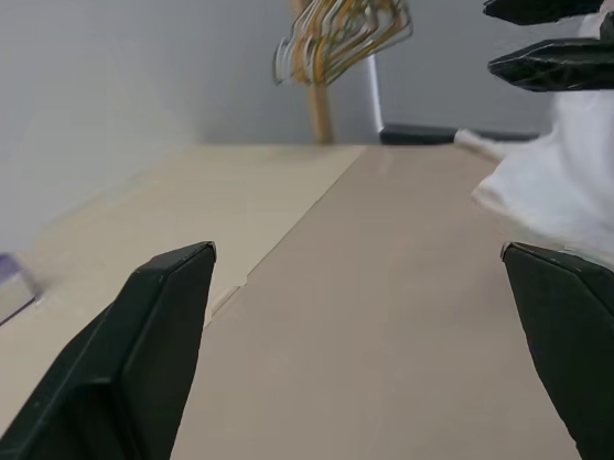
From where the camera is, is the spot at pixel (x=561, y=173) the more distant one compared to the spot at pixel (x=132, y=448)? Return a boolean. True
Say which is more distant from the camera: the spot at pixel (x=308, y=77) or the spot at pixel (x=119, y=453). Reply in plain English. Between the spot at pixel (x=308, y=77) and the spot at pixel (x=119, y=453), the object deeper in the scene is the spot at pixel (x=308, y=77).
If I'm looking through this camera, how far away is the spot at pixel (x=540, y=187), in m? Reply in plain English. The camera is separated from the spot at pixel (x=540, y=187) by 0.490 m.
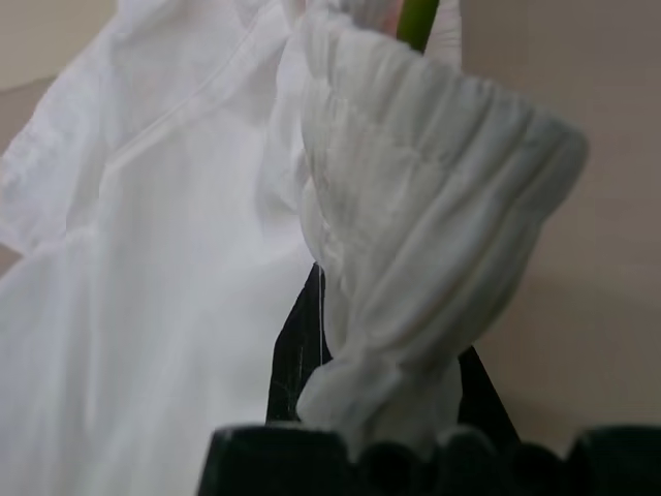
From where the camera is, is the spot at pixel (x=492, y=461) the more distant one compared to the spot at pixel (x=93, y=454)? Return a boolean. False
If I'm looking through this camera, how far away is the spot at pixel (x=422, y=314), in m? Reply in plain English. The camera is separated from the spot at pixel (x=422, y=314) by 0.085 m.
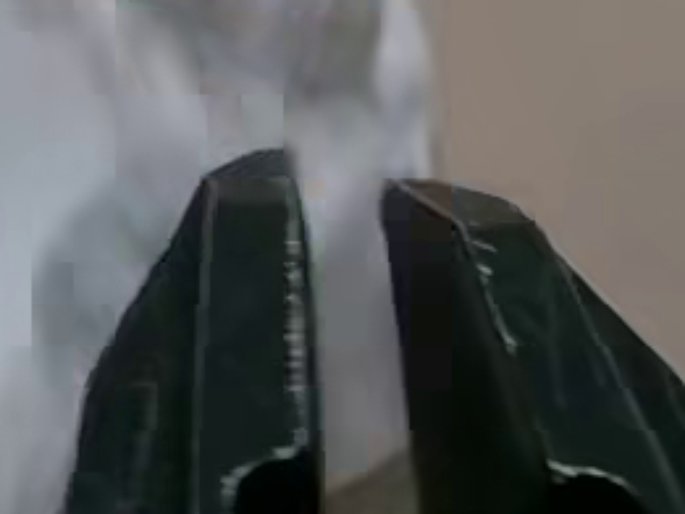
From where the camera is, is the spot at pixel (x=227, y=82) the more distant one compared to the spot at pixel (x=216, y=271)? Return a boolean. True
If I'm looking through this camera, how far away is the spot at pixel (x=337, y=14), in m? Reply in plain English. The camera is separated from the spot at pixel (x=337, y=14) by 0.112 m.
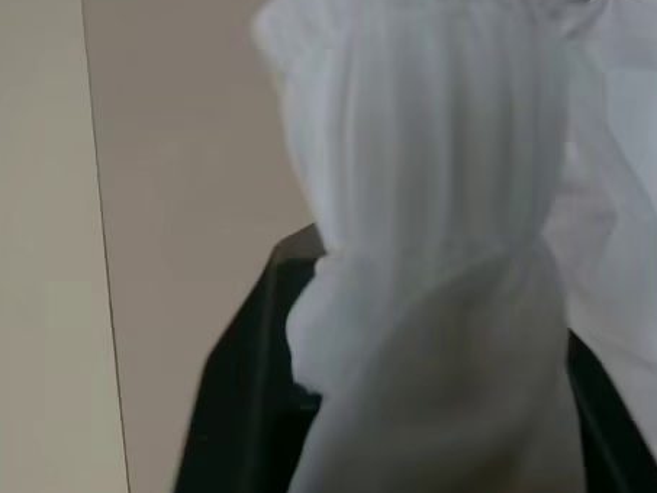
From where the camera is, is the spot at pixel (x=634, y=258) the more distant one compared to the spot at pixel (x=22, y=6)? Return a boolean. False
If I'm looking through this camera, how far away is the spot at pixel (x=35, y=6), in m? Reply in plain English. The camera is separated from the spot at pixel (x=35, y=6) by 0.429 m.
